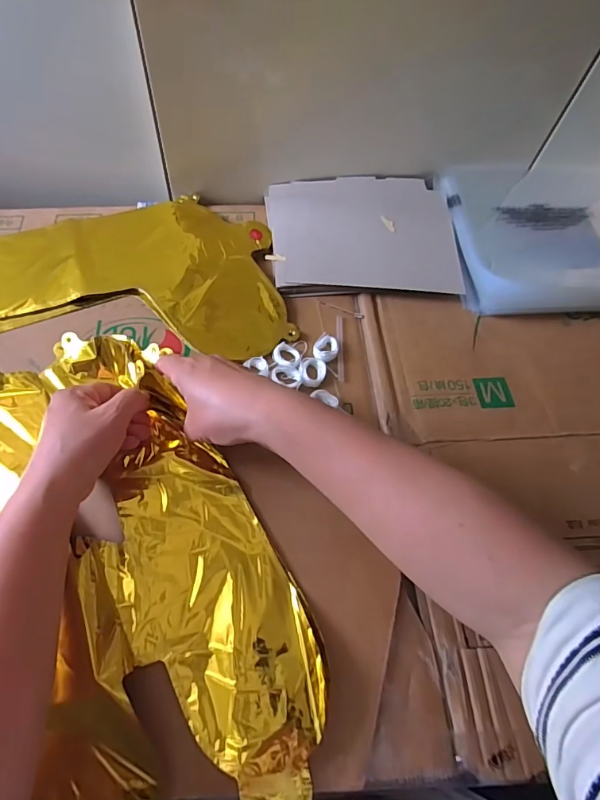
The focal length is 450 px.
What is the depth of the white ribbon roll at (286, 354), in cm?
44.8
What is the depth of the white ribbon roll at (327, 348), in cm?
45.7
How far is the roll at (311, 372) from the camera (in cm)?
44.4
